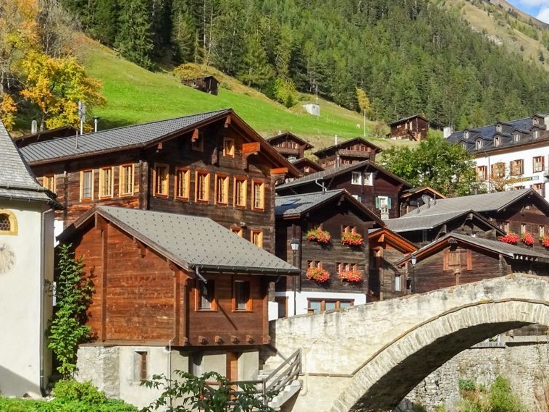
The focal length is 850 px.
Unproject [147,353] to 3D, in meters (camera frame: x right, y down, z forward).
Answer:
(-3.27, 3.80, 21.80)

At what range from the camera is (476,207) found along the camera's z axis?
45149 millimetres

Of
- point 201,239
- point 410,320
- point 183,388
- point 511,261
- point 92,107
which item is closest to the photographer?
point 183,388

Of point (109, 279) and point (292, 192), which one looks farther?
point (292, 192)

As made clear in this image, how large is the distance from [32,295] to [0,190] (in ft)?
9.21

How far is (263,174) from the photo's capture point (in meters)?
29.5

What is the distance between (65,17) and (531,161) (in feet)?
119

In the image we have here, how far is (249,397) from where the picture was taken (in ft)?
24.1

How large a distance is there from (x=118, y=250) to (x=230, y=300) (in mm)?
3317

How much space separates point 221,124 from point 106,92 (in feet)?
132

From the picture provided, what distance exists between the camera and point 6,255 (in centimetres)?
2147

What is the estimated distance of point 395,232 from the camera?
40.1 m

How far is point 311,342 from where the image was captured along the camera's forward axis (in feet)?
71.5

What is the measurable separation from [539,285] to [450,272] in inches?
802

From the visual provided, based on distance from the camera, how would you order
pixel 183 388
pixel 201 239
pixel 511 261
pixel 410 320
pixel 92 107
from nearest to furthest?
pixel 183 388 → pixel 410 320 → pixel 201 239 → pixel 511 261 → pixel 92 107

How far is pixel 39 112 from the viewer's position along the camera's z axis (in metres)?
56.8

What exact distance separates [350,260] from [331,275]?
1.23 metres

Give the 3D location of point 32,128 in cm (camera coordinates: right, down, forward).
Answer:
(-1190, -380, 4200)

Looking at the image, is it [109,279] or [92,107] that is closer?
[109,279]

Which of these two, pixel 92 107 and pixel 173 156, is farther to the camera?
pixel 92 107

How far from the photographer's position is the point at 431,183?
54.1 meters

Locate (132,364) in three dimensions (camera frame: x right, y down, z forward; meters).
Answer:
(-3.68, 4.10, 21.90)

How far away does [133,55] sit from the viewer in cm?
7943
